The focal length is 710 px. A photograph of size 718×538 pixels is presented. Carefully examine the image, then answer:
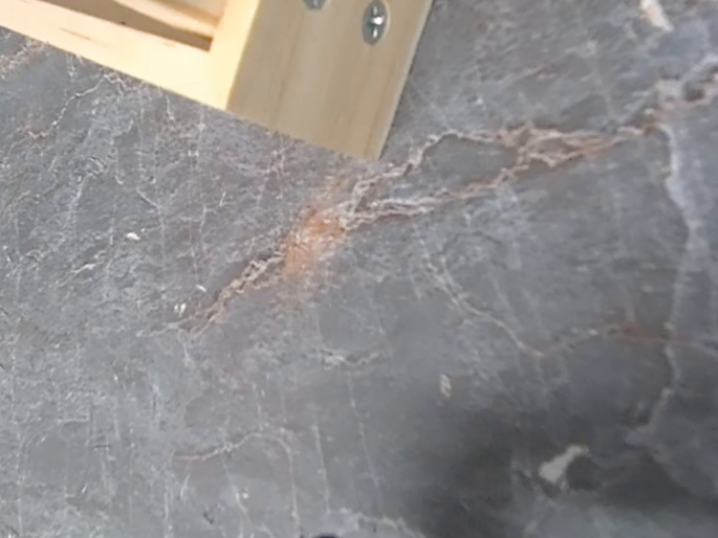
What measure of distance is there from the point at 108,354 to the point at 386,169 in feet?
0.28

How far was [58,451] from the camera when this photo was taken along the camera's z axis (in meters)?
0.17

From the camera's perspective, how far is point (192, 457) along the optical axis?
5.72 inches

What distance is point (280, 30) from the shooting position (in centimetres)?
9.7

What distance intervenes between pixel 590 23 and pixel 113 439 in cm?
12.7

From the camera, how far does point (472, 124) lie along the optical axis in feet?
0.38

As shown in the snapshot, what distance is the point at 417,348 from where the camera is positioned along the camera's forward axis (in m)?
0.12

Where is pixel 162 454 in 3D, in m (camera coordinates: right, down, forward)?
(-0.042, 0.036, 0.151)

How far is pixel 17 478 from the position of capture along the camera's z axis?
0.18m

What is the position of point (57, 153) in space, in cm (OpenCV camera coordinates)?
(-8.4, -3.1, 18.8)

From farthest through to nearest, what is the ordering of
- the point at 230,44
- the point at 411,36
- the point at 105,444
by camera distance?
the point at 105,444, the point at 411,36, the point at 230,44

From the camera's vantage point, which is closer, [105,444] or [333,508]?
[333,508]

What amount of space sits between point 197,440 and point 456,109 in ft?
0.26

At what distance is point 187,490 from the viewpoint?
14.5cm

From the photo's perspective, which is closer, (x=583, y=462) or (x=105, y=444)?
(x=583, y=462)

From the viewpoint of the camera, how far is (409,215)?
4.75 inches

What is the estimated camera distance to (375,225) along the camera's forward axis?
0.408ft

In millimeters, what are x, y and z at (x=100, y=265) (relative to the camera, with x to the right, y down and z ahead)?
(-65, -1, 171)

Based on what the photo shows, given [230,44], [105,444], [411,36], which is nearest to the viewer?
[230,44]

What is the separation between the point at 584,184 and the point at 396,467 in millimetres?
51

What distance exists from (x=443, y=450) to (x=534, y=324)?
0.076 ft
